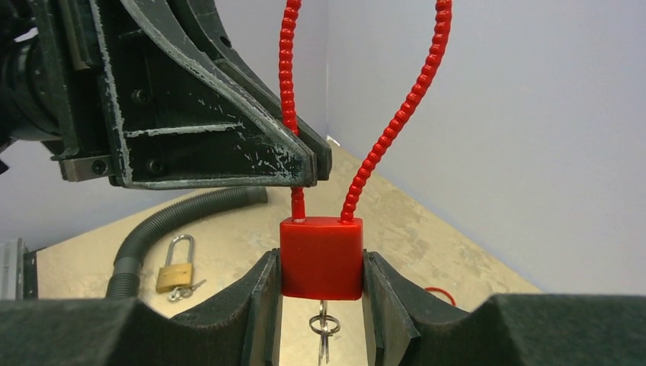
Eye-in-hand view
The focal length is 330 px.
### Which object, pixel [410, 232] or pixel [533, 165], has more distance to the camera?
pixel [410, 232]

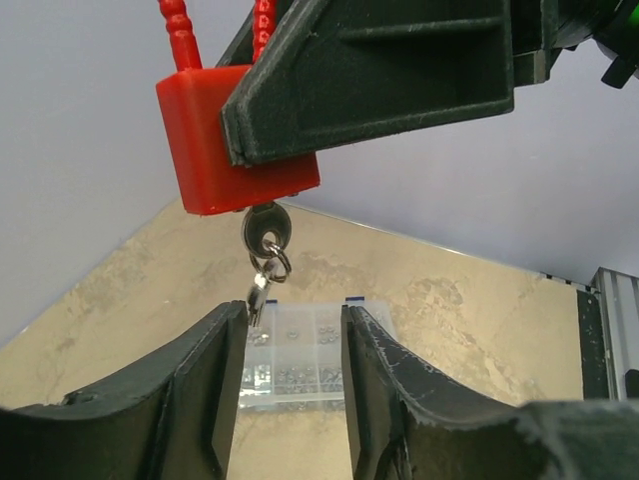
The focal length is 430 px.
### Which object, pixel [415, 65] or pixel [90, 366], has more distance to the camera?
pixel [90, 366]

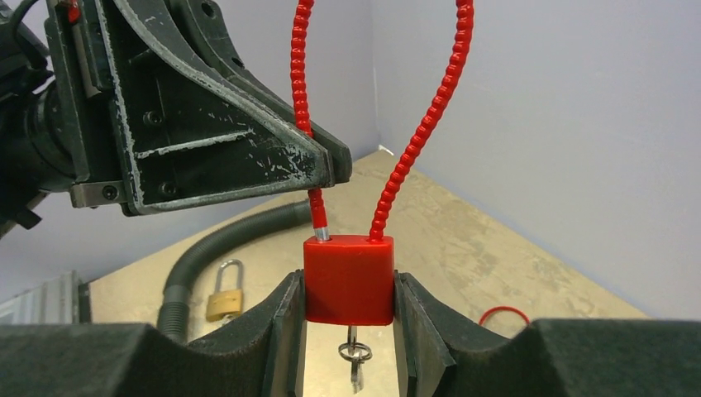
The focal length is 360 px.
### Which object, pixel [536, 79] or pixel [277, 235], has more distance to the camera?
pixel [277, 235]

